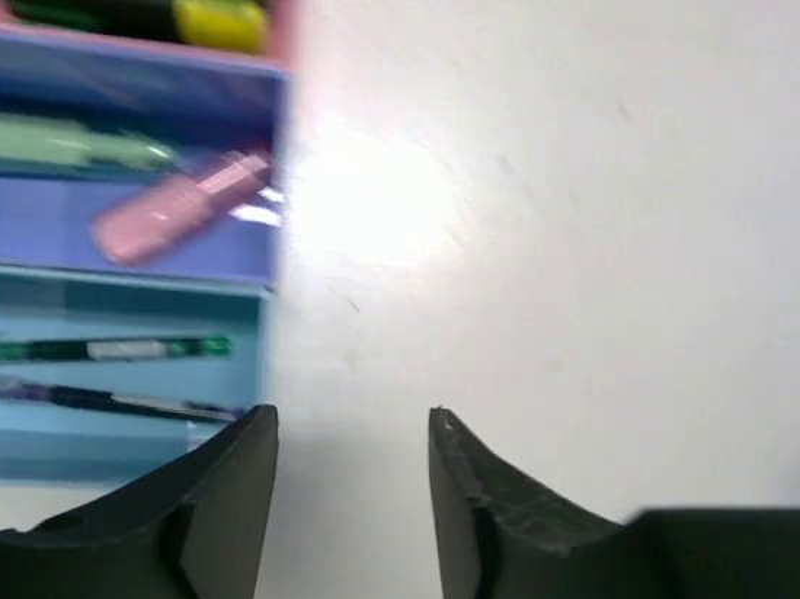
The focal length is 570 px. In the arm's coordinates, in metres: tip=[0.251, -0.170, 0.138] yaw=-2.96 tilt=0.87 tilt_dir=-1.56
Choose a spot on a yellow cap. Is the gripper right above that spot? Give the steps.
Yellow cap: pixel (220, 23)
Going straight down, the gripper lands at: (310, 382)
Gap right in the image ~ -0.040 m
Gap up in the image ~ 0.150 m
Image right, in the arm's axes = (cos(yaw), sin(yaw)) = (cos(-2.96), sin(-2.96)) = (-0.984, -0.181)
Image up, in the arm's axes = (-sin(yaw), cos(yaw)) = (0.181, -0.984)
Move = gap right * image right + gap up * image up = -0.040 * (-0.984, -0.181) + 0.150 * (0.181, -0.984) = (0.067, -0.140) m
New position = tip + move = (0.251, -0.170) + (0.067, -0.140) = (0.318, -0.310) m
Distance to move = sqrt(0.067**2 + (-0.140)**2) = 0.155 m
Lined up (within 0.02 m)? 0.155 >= 0.02, so no
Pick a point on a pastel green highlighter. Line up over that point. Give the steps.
Pastel green highlighter: pixel (63, 144)
Going straight down, the gripper lands at: (310, 382)
Gap right in the image ~ -0.104 m
Gap up in the image ~ 0.102 m
Image right, in the arm's axes = (cos(yaw), sin(yaw)) = (cos(-2.96), sin(-2.96)) = (-0.984, -0.181)
Image up, in the arm's axes = (-sin(yaw), cos(yaw)) = (0.181, -0.984)
Move = gap right * image right + gap up * image up = -0.104 * (-0.984, -0.181) + 0.102 * (0.181, -0.984) = (0.121, -0.082) m
New position = tip + move = (0.251, -0.170) + (0.121, -0.082) = (0.372, -0.252) m
Distance to move = sqrt(0.121**2 + (-0.082)**2) = 0.146 m
Already lined up (within 0.02 m)? 0.146 >= 0.02, so no
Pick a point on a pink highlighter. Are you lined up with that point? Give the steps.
Pink highlighter: pixel (179, 218)
Going straight down, the gripper lands at: (310, 382)
Gap right in the image ~ -0.058 m
Gap up in the image ~ 0.073 m
Image right, in the arm's axes = (cos(yaw), sin(yaw)) = (cos(-2.96), sin(-2.96)) = (-0.984, -0.181)
Image up, in the arm's axes = (-sin(yaw), cos(yaw)) = (0.181, -0.984)
Move = gap right * image right + gap up * image up = -0.058 * (-0.984, -0.181) + 0.073 * (0.181, -0.984) = (0.070, -0.061) m
New position = tip + move = (0.251, -0.170) + (0.070, -0.061) = (0.321, -0.231) m
Distance to move = sqrt(0.070**2 + (-0.061)**2) = 0.093 m
Lined up (within 0.02 m)? 0.093 >= 0.02, so no
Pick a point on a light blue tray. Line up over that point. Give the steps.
Light blue tray: pixel (77, 444)
Going straight down, the gripper lands at: (310, 382)
Gap right in the image ~ -0.105 m
Gap up in the image ~ -0.027 m
Image right, in the arm's axes = (cos(yaw), sin(yaw)) = (cos(-2.96), sin(-2.96)) = (-0.984, -0.181)
Image up, in the arm's axes = (-sin(yaw), cos(yaw)) = (0.181, -0.984)
Move = gap right * image right + gap up * image up = -0.105 * (-0.984, -0.181) + (-0.027) * (0.181, -0.984) = (0.098, 0.046) m
New position = tip + move = (0.251, -0.170) + (0.098, 0.046) = (0.349, -0.124) m
Distance to move = sqrt(0.098**2 + 0.046**2) = 0.108 m
Already lined up (within 0.02 m)? 0.108 >= 0.02, so no
